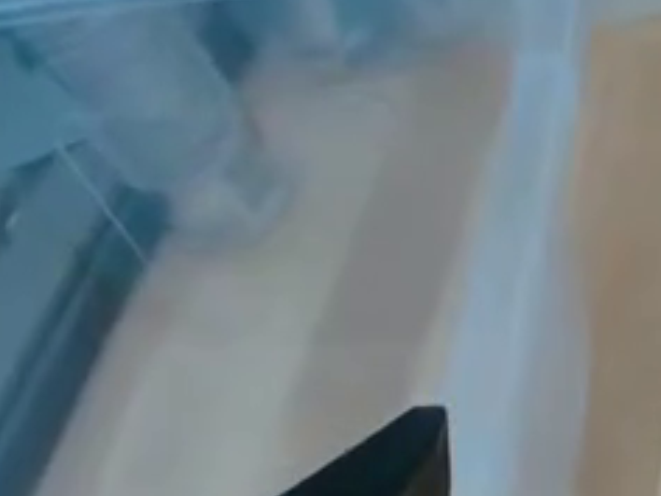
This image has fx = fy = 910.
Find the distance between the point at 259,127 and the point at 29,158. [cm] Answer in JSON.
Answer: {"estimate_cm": 8.8}
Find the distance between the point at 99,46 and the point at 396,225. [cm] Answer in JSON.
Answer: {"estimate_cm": 13.5}
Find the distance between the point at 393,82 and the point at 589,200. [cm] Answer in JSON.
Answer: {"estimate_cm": 12.7}
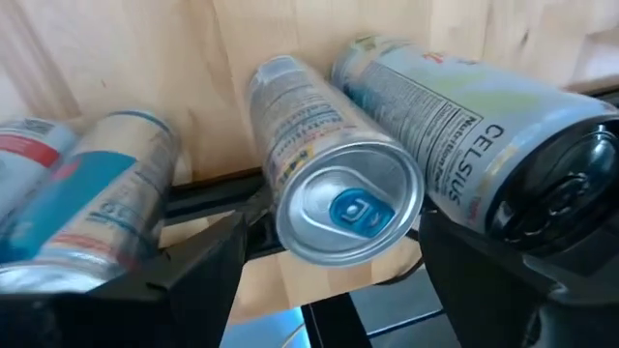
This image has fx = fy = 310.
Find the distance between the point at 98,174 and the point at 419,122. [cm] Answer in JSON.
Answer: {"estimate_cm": 13.5}
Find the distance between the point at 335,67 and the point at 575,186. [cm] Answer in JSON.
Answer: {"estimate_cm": 15.1}
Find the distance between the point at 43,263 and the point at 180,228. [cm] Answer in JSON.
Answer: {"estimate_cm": 14.8}
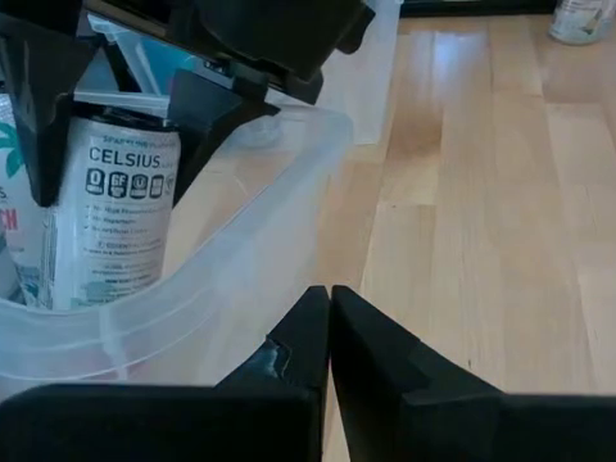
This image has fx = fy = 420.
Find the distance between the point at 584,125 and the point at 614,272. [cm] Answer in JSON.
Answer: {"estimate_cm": 17.1}
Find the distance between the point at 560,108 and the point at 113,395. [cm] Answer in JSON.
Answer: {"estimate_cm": 49.1}
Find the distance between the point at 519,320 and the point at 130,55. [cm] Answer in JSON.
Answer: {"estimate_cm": 35.8}
